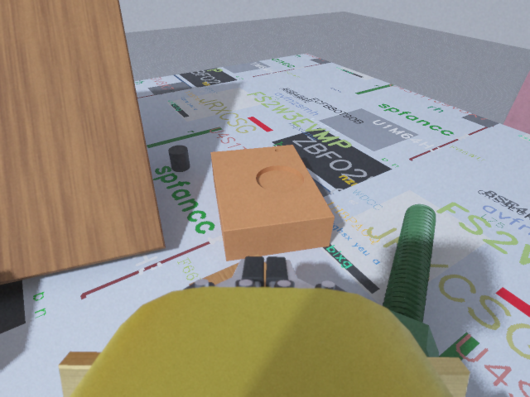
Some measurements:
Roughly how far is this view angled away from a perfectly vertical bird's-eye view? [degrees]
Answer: 52
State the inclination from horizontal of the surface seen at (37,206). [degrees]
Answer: 41
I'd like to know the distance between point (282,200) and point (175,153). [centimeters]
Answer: 11.6
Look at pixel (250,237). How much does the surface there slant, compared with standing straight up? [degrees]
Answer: 0
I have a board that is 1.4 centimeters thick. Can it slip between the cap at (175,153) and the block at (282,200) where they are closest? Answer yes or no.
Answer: yes
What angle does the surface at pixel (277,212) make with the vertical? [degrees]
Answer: 90
